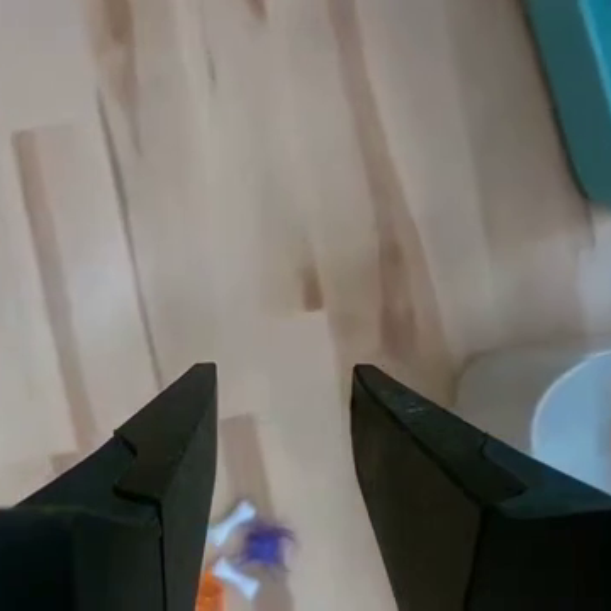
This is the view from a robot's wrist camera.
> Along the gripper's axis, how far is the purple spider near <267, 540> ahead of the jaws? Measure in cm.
11.7 cm
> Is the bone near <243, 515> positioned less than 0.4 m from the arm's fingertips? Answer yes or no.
yes
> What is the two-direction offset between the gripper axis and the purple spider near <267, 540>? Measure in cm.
right by 0.2 cm, down by 15.1 cm
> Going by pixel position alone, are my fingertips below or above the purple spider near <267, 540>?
above
